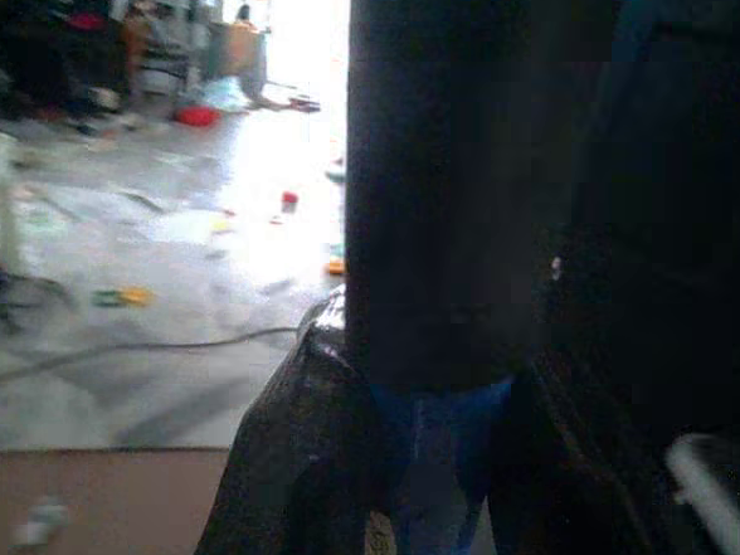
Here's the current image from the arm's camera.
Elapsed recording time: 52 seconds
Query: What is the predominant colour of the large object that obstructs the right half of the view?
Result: The large object is predominantly black.
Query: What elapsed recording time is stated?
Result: The stated elapsed recording time is 52 seconds.
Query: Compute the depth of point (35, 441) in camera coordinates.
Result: About 100.4 cm.
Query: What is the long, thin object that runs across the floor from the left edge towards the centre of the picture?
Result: It appears to be a dark cable or cord lying on the floor.
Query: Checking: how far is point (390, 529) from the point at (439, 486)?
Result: About 1.0 cm.
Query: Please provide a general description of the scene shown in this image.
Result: The image shows a blurry indoor view of a pale floor with various small items scattered across it and bright light entering from the back. A large, dark object fills much of the right side and blocks the view behind it. More clutter is visible in the background at the upper left.
